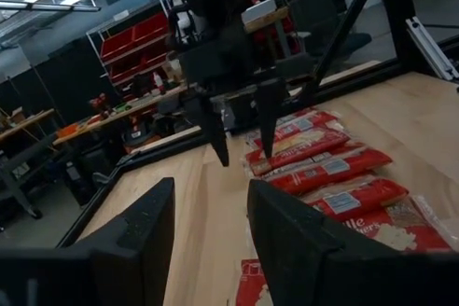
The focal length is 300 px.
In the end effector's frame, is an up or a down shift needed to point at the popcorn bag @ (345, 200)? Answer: Go down.
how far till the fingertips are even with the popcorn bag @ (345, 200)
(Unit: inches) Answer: Around 7.6in to go.
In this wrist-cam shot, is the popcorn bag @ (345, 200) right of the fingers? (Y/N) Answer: Y
